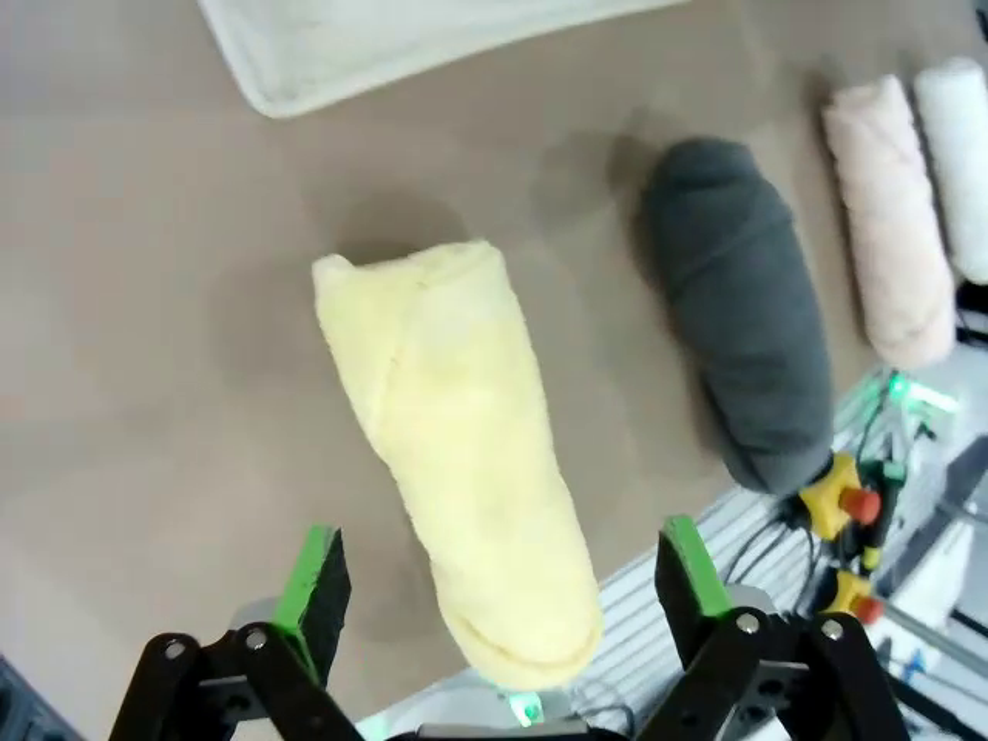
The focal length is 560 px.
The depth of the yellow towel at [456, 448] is 213mm.
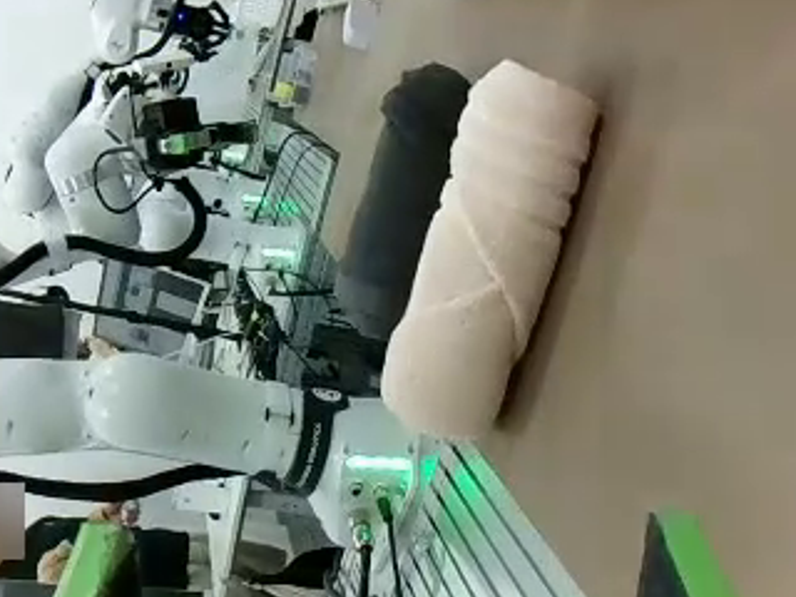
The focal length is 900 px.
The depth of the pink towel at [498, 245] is 498mm.
